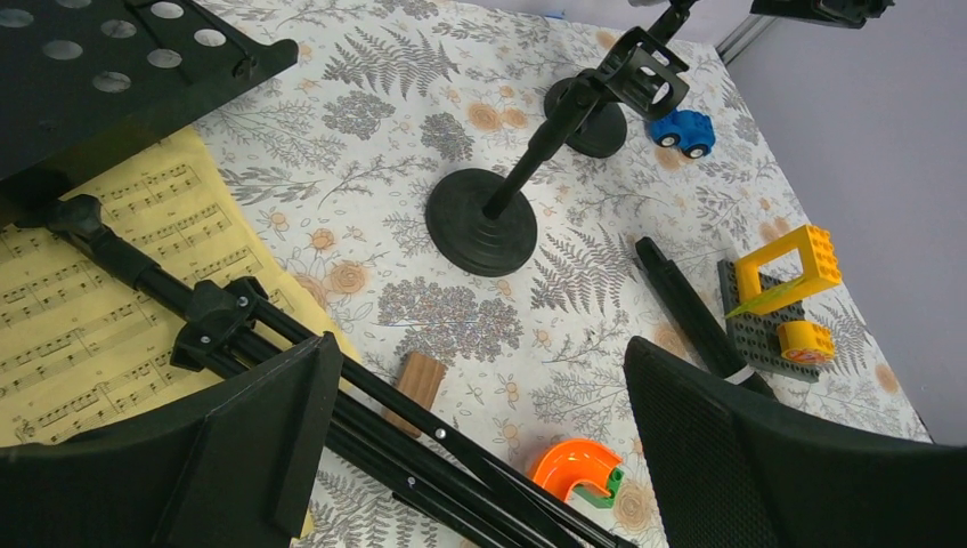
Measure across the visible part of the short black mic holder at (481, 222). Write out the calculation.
Physical span ~ 23.5 cm
Opposite edges: (448, 257), (656, 41)
Span in pixels = sqrt((656 - 448)**2 + (257 - 41)**2) = 300 px
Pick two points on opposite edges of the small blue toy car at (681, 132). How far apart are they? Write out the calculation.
Physical span ~ 4.9 cm
Opposite edges: (677, 145), (690, 111)
Span in pixels = sqrt((690 - 677)**2 + (145 - 111)**2) = 36 px
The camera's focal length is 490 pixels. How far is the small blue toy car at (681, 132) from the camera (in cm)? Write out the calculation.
Distance from the camera = focal length * physical span / span in pixels = 490 * 4.9 / 36 = 66.7 cm
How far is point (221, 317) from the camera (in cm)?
29.1
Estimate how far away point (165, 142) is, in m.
0.377
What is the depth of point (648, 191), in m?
0.601
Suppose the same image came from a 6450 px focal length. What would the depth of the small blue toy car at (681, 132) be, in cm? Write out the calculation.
Distance from the camera = focal length * physical span / span in pixels = 6450 * 4.9 / 36 = 877.9 cm
